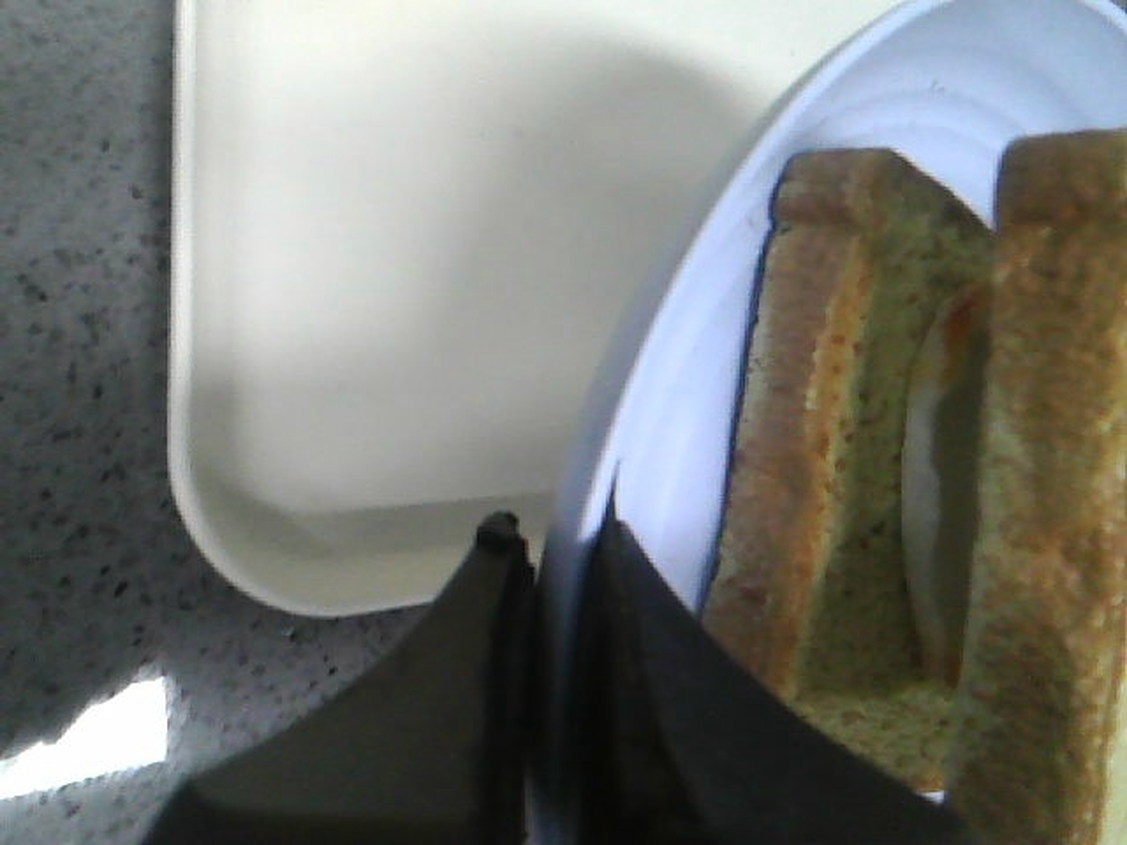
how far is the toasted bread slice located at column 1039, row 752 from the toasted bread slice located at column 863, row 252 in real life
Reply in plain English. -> approx 3.2 inches
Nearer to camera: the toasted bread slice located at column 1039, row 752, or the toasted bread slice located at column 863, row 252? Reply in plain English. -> The toasted bread slice located at column 1039, row 752.
